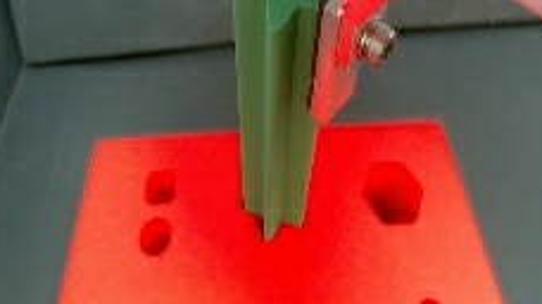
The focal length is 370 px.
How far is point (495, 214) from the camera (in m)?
0.268
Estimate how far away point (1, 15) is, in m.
0.335
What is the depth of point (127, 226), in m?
0.213
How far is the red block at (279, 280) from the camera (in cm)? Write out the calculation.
Actual size ≈ 22.7 cm
Edge pixels: (65, 280), (493, 280)
Apparent size = 493 - 65 = 428 px
Depth = focal length * actual size / apparent size = 370 * 22.7 / 428 = 19.6 cm
